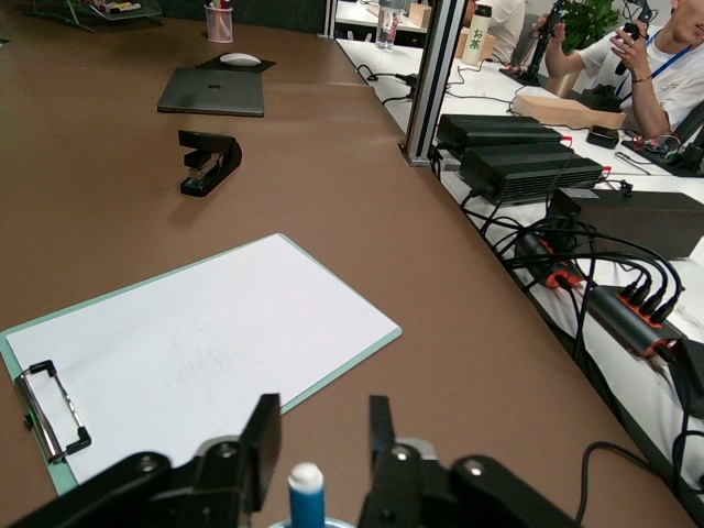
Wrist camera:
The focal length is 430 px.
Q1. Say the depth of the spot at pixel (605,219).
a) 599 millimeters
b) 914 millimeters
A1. a

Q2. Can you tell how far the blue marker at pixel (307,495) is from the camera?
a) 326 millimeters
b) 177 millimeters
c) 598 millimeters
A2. b

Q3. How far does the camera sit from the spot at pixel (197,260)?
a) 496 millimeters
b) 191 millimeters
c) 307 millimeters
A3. a

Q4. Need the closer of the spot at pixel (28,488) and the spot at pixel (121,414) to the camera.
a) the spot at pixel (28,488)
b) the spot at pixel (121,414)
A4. a

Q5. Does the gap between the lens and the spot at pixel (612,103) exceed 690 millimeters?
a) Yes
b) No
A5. a

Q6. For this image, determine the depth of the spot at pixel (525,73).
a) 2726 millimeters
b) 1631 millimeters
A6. b

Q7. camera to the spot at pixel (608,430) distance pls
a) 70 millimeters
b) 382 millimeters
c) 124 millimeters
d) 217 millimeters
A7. b

